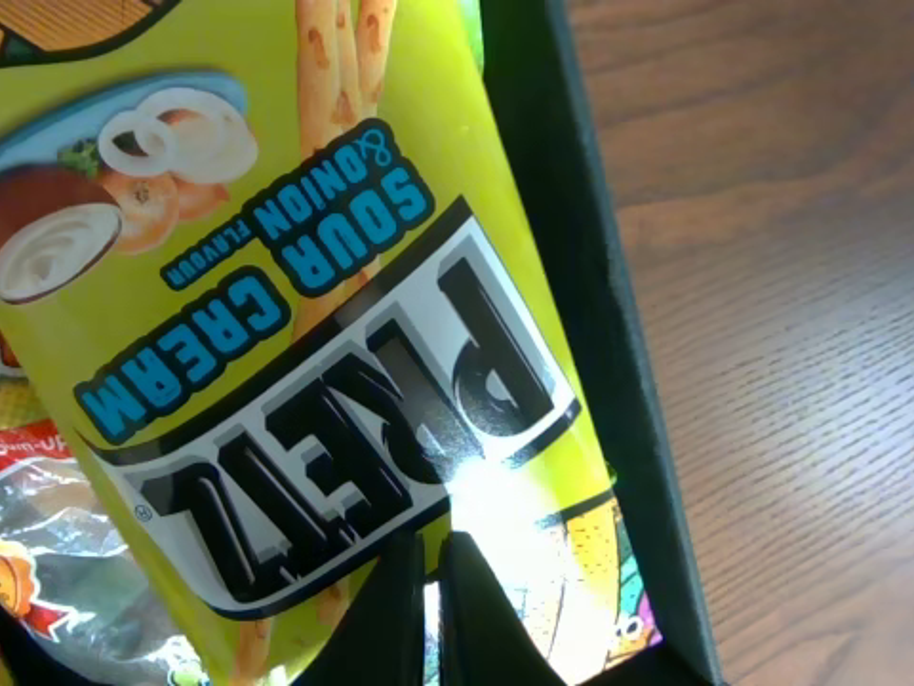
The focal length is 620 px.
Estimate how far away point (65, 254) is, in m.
0.08
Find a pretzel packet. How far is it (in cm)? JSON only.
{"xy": [208, 168], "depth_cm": 8.1}
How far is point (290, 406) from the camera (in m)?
0.09
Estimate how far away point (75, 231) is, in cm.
7.9
